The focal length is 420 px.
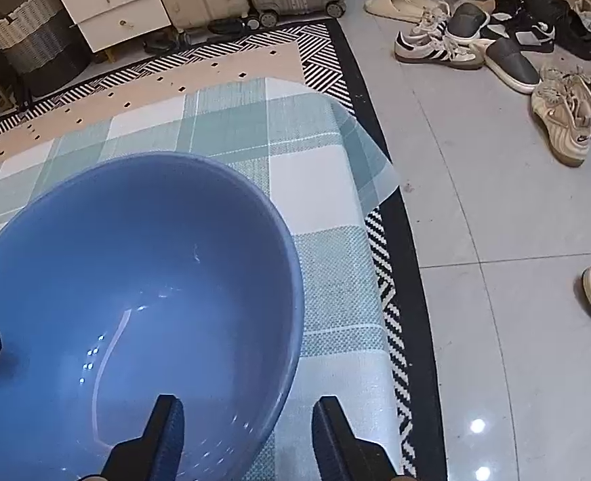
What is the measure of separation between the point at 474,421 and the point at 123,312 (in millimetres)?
633

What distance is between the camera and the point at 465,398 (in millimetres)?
647

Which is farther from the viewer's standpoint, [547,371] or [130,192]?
[547,371]

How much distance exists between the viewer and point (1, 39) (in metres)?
1.376

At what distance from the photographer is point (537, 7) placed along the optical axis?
123.7cm

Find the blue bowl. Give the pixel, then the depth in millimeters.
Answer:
(125, 326), 215 millimeters

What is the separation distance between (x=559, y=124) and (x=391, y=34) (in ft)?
2.402

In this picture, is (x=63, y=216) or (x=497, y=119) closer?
(x=63, y=216)

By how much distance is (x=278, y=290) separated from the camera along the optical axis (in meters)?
0.155

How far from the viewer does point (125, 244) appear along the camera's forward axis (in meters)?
0.213

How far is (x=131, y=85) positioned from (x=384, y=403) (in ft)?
5.332

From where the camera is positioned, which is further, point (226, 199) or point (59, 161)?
point (59, 161)

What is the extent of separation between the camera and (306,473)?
0.181m

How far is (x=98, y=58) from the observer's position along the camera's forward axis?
1754mm

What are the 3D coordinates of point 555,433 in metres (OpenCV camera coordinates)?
(0.477, 0.312, 0.574)

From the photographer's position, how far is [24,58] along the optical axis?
4.926 feet

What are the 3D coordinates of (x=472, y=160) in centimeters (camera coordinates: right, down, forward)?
(44.5, -21.1, 96.9)

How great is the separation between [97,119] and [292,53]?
749mm
